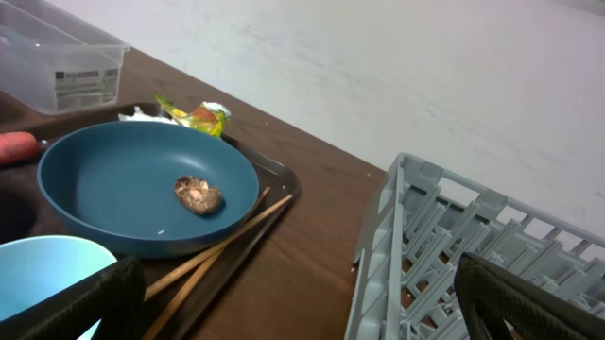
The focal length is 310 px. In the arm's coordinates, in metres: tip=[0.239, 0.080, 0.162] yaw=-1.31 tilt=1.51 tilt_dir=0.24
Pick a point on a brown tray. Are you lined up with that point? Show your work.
Brown tray: pixel (30, 220)
Spot straight below the gripper: below the image
Offset right in the image ≈ -0.203 m
Offset up in the image ≈ 0.148 m
Image right, in the arm's axes = (cos(yaw), sin(yaw)) = (cos(-1.31), sin(-1.31)) = (0.258, -0.966)
Image up, in the arm's axes = (-sin(yaw), cos(yaw)) = (0.966, 0.258)
Move = offset right * image right + offset up * image up = -0.203 * (0.258, -0.966) + 0.148 * (0.966, 0.258) = (0.091, 0.234) m
New position = tip + move = (0.239, 0.080) + (0.091, 0.234) = (0.330, 0.314) m
Distance to move = sqrt(0.091^2 + 0.234^2) = 0.251 m
Lined up (within 0.02 m)? 0.251 >= 0.02, so no
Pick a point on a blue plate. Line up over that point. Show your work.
Blue plate: pixel (112, 166)
Spot straight below the gripper: below the image
Offset right in the image ≈ -0.179 m
Offset up in the image ≈ 0.238 m
Image right, in the arm's axes = (cos(yaw), sin(yaw)) = (cos(-1.31), sin(-1.31)) = (0.258, -0.966)
Image up, in the arm's axes = (-sin(yaw), cos(yaw)) = (0.966, 0.258)
Move = offset right * image right + offset up * image up = -0.179 * (0.258, -0.966) + 0.238 * (0.966, 0.258) = (0.184, 0.234) m
New position = tip + move = (0.239, 0.080) + (0.184, 0.234) = (0.423, 0.314) m
Distance to move = sqrt(0.184^2 + 0.234^2) = 0.298 m
Already lined up (within 0.02 m)? 0.298 >= 0.02, so no
